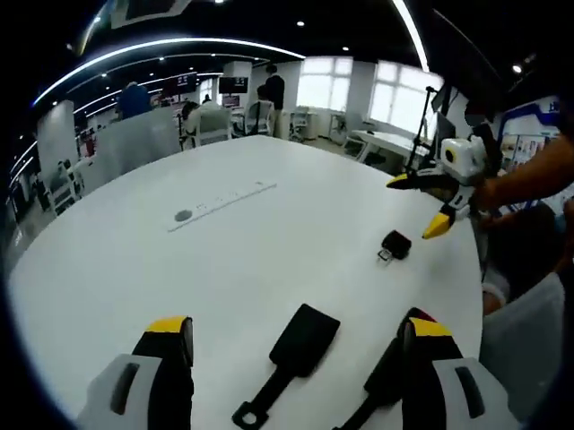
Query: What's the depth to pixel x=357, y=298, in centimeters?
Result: 24.2
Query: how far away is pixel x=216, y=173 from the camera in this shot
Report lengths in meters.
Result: 0.528
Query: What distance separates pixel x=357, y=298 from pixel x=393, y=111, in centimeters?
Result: 403.6
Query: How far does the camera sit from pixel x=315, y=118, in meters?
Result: 3.675
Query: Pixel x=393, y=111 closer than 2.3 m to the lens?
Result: no
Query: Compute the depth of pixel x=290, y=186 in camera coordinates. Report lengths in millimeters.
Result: 483
